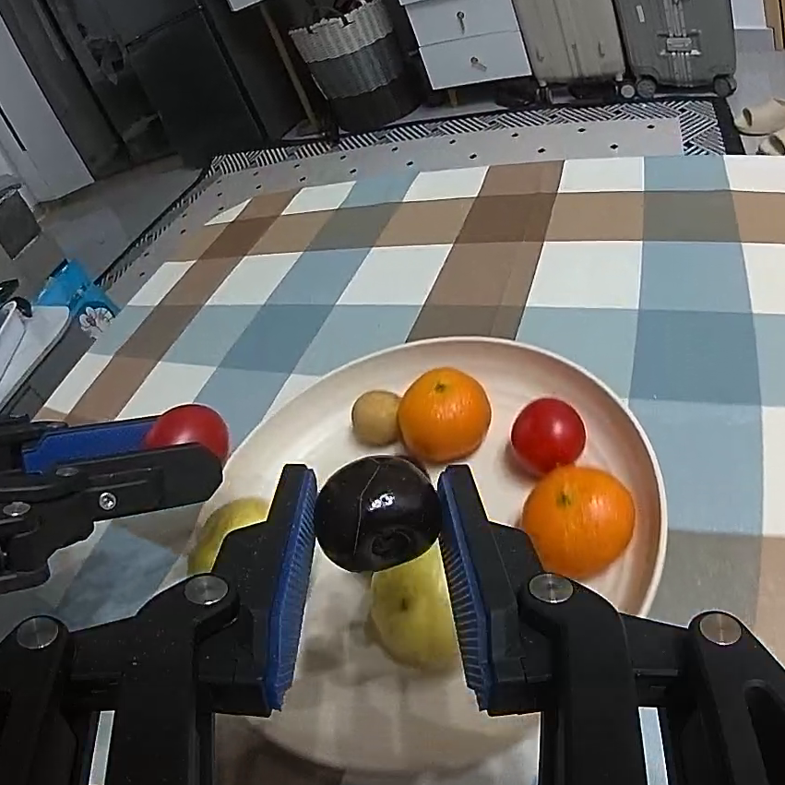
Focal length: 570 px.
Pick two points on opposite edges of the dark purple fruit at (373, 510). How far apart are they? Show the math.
Actual size ≈ 2.6 cm
Edge pixels: (355, 461), (395, 565)
Size in the image = sqrt((395 - 355)^2 + (565 - 461)^2) = 111 px
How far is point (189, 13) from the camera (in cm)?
232.6
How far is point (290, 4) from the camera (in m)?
2.40
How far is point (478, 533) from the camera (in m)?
0.09
